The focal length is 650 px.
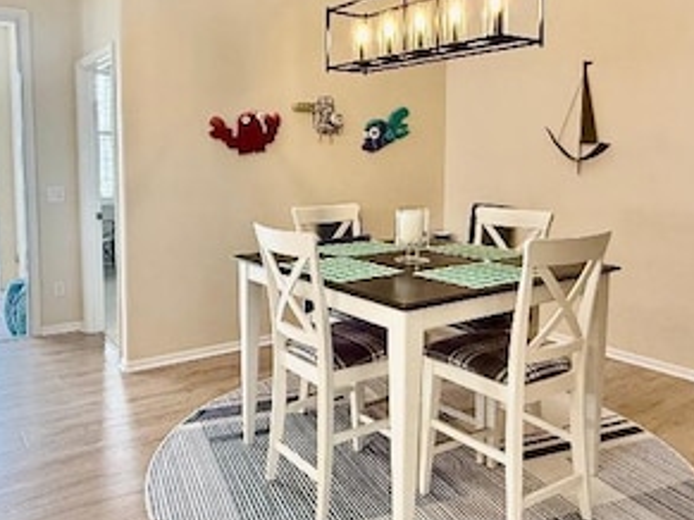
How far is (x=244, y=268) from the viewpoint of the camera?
10.1 ft

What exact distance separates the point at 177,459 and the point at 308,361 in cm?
87

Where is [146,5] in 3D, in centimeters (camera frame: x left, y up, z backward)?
(122, 155, -381)

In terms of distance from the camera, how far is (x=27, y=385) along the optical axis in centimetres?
388

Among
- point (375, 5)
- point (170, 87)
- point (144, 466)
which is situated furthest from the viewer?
point (375, 5)

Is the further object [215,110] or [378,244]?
[215,110]

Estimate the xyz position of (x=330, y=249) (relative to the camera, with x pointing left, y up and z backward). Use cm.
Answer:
(9, 7, -323)

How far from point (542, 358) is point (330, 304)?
79 centimetres

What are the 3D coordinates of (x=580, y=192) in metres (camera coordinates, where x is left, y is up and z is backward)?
(-1.60, 0.49, -4.52)

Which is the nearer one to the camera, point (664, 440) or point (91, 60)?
point (664, 440)

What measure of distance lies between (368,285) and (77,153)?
342 centimetres

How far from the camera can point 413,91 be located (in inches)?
203

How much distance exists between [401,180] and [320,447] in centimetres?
310

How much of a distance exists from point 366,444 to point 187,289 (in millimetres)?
1693

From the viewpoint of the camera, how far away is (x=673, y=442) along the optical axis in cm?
324

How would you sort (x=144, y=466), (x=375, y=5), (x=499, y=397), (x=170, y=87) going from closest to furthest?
(x=499, y=397) < (x=144, y=466) < (x=170, y=87) < (x=375, y=5)

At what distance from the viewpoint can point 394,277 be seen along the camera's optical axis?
2586 mm

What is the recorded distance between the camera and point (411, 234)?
2992 millimetres

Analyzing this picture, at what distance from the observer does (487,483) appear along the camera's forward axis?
285 centimetres

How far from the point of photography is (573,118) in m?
4.50

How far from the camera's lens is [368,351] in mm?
2624

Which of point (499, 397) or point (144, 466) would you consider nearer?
point (499, 397)

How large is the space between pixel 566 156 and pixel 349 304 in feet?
9.16
